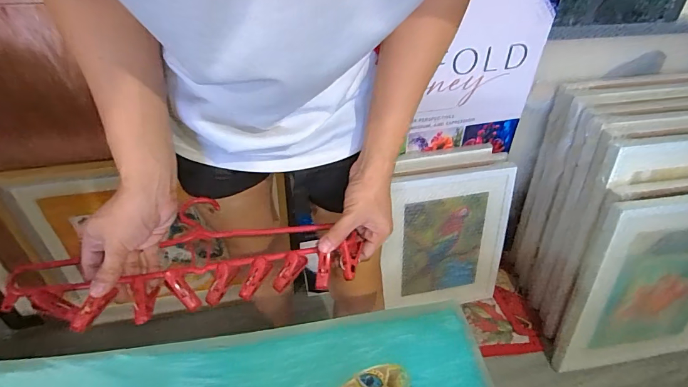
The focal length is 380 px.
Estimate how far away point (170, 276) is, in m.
0.450
